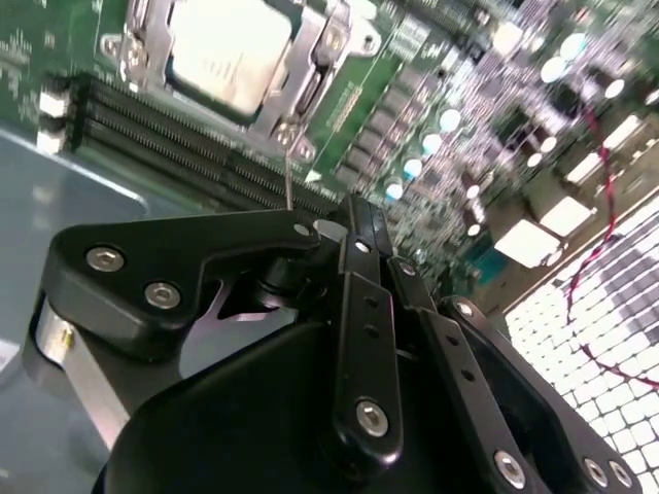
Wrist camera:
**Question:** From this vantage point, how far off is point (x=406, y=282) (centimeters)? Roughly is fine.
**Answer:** It's roughly 12 cm from the lens.

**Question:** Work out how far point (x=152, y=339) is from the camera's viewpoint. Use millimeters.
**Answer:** It's roughly 67 mm from the lens.

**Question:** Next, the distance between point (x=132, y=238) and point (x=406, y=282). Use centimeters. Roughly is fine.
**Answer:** It's about 7 cm.

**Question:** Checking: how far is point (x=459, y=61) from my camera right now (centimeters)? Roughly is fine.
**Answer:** The depth is 16 cm.

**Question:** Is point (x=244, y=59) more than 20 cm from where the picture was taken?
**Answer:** Nope

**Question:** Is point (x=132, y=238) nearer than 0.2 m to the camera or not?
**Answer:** Yep

